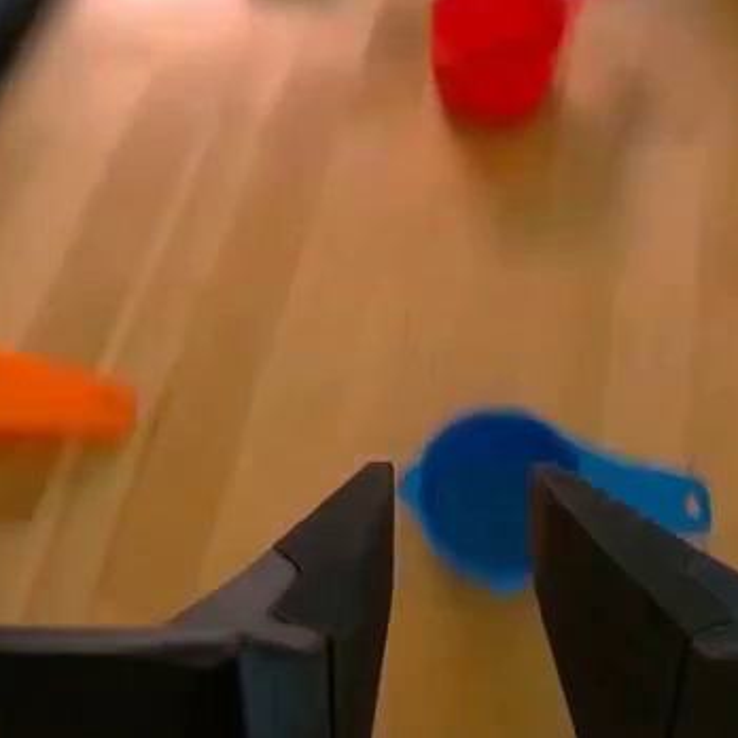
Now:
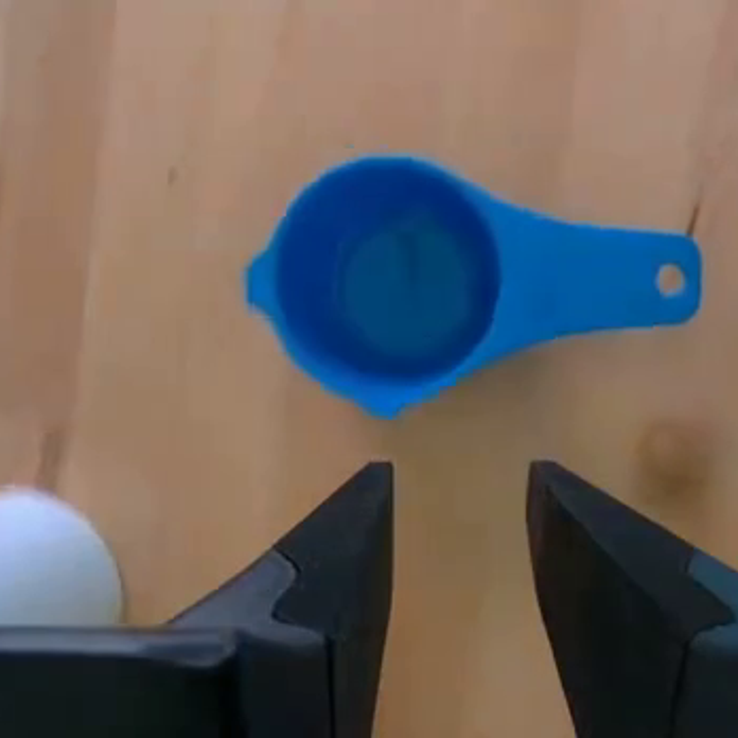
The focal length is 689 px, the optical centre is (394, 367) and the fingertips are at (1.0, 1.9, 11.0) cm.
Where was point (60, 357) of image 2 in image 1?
[185, 553]
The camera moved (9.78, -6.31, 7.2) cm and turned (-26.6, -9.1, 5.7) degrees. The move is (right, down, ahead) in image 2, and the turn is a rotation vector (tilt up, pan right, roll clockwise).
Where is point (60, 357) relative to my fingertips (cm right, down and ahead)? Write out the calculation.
Same point in image 1: (185, 553)
Lens distortion: small
Corrected for the turn = (185, 553) rotated by (26.6, 9.1, -5.7) degrees = (307, 240)
Shift in x = 307 − 60 = 247 px
Pixels from centre = 307 − 394 = -87 px
Depth = (focal length × move right − pixels from centre × move ahead) / shift = (689 × 9.78 − (-87) × 7.2) / 247 = (6738.42 − (-626.4)) / 247 = 7364.82 / 247 = 29.8 cm
Right of the camera ≈ -14.6 cm
Down from the camera ≈ -0.4 cm
Offset = (right, down, depth) − fingertips = (-14.6, -0.4, 29.8) − (1.0, 1.9, 11.0) = (-15.6, -2.3, 18.8) cm
Between the fingers? no
